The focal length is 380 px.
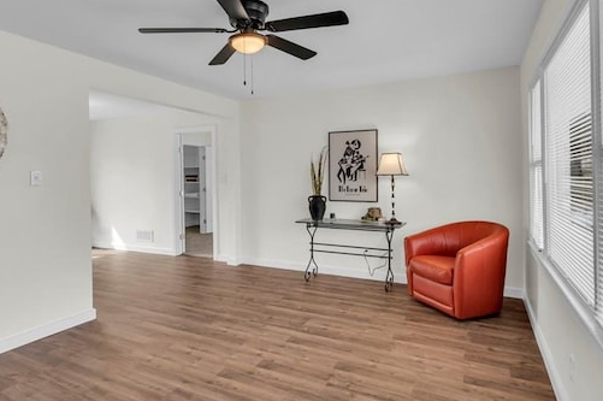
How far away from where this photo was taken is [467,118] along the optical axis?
4.31 metres

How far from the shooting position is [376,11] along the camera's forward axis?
2608 mm

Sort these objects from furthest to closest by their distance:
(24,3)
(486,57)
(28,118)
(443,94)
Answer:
1. (443,94)
2. (486,57)
3. (28,118)
4. (24,3)

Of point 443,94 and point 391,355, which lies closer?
point 391,355

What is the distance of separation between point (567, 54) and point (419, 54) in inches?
64.6

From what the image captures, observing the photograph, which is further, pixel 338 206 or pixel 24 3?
pixel 338 206

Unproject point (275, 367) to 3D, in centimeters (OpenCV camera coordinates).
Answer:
(-18, 113, 264)

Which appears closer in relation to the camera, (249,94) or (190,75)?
(190,75)

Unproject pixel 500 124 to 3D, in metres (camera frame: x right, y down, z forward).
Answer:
(2.10, -0.81, 4.17)

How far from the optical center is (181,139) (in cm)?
625

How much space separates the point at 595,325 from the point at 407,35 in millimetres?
2373

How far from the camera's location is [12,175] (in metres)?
2.86

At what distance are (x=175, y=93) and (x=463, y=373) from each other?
3933 mm

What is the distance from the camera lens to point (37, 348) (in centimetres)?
291

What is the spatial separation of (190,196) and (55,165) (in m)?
6.02

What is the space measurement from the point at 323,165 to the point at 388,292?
1.78 metres

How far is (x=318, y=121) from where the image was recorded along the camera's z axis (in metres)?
5.08

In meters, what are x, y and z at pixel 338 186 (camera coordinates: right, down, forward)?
(0.47, -0.19, 5.00)

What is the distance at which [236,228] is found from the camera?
18.5ft

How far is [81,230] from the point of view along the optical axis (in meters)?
3.39

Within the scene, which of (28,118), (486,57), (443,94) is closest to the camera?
(28,118)

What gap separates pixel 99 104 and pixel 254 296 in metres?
3.64

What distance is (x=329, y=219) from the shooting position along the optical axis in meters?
4.99
